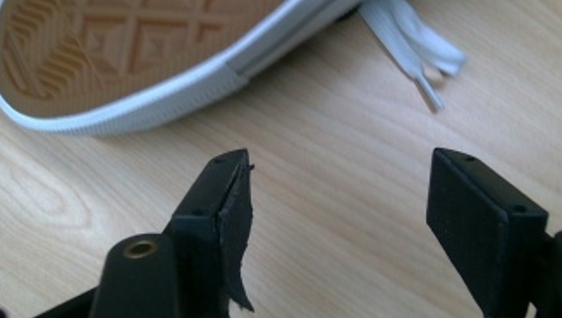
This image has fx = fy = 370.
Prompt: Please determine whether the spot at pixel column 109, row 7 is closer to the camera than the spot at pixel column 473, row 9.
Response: yes

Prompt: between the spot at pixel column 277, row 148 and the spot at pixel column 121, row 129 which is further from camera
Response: spot at pixel column 277, row 148

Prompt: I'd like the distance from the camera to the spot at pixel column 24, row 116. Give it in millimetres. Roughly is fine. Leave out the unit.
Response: 150

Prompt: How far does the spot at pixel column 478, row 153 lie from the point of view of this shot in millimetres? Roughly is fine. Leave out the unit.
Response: 174

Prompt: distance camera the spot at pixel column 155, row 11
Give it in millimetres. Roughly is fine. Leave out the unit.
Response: 133

